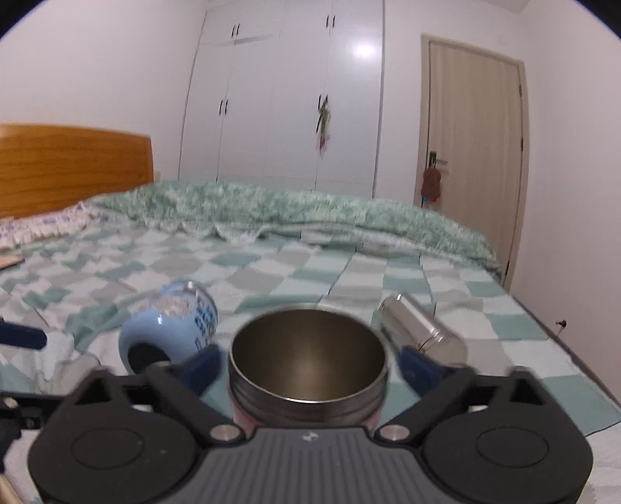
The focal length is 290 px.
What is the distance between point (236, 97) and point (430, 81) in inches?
62.93

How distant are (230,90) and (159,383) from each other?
8.710 feet

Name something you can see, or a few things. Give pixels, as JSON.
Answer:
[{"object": "wooden headboard", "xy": [74, 167]}]

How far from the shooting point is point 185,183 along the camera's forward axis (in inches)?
50.37

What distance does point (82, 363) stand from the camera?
0.223 m

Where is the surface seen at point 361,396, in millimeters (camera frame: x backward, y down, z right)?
(-103, 44, 19)

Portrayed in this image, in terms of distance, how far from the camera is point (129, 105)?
1541mm

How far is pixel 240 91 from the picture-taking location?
2.023 meters

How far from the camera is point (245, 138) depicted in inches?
84.05

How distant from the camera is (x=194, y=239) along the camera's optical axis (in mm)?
903

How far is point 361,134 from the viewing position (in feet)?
6.389

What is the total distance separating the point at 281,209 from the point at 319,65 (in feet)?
5.482

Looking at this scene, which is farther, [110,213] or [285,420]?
[110,213]

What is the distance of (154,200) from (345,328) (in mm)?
1333

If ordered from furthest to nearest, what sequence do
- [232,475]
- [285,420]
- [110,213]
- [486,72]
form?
[486,72] > [110,213] > [285,420] > [232,475]

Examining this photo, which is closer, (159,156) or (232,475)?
(232,475)

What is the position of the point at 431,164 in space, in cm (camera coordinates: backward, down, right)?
(-189.6, -85.4, 88.6)

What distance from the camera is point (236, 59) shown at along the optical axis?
6.357ft
